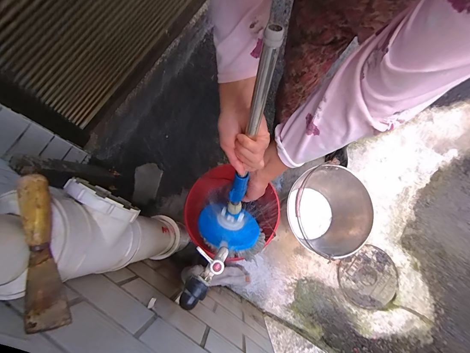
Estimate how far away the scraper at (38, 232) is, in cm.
25.4
